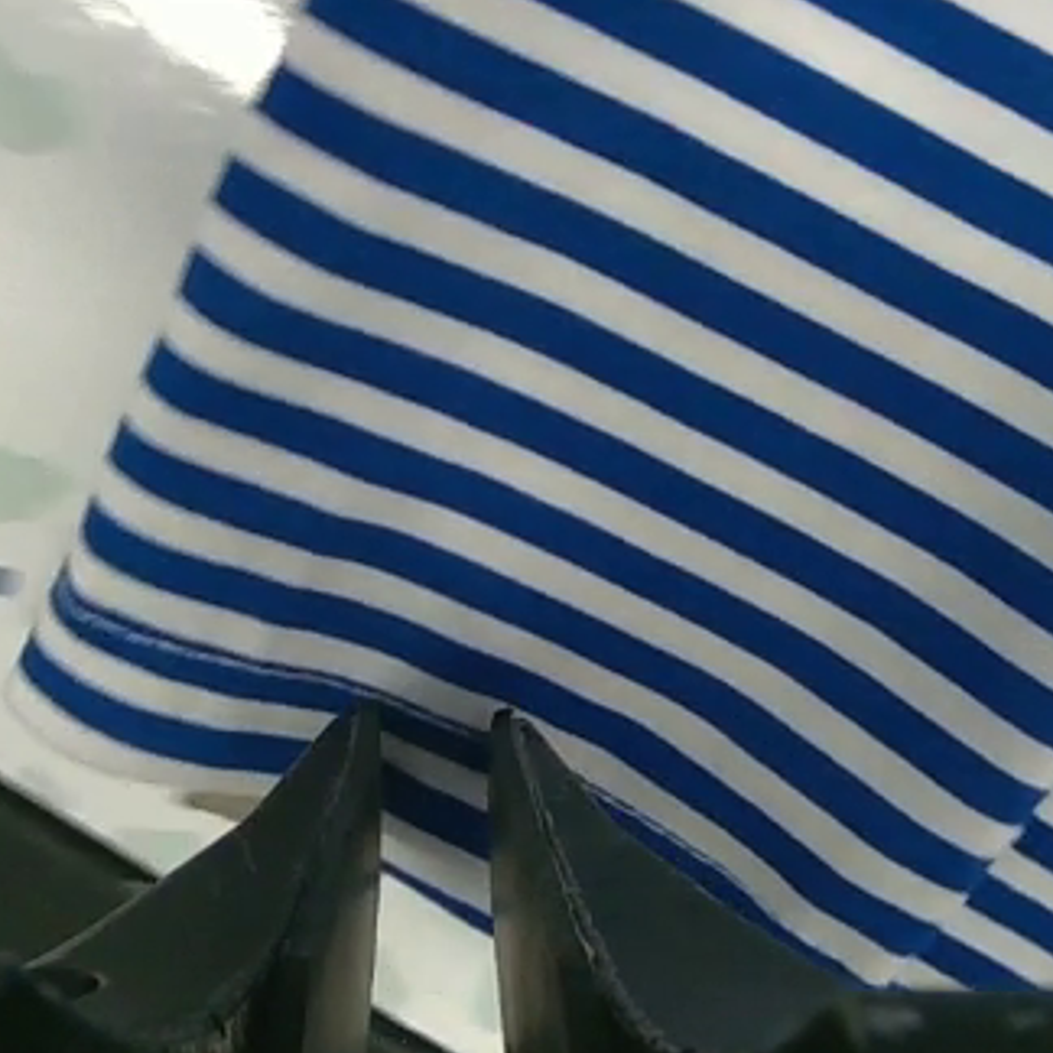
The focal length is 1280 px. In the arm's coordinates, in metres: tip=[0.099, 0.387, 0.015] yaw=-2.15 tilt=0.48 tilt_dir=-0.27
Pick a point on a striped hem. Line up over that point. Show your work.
Striped hem: pixel (222, 674)
Going straight down, the gripper lands at: (436, 727)
Error right in the image ≈ -0.026 m
Error up in the image ≈ 0.005 m
Image right, in the arm's axes = (cos(yaw), sin(yaw)) = (cos(-2.15), sin(-2.15)) = (-0.547, -0.837)
Image up, in the arm's axes = (-sin(yaw), cos(yaw)) = (0.837, -0.547)
Move = error right * image right + error up * image up = -0.026 * (-0.547, -0.837) + 0.005 * (0.837, -0.547) = (0.018, 0.019) m
Target = tip + move = (0.099, 0.387) + (0.018, 0.019) = (0.117, 0.406) m
Length of the move = sqrt(0.018^2 + 0.019^2) = 0.026 m
Lined up before the move (within 0.02 m)? 0.026 >= 0.02, so no
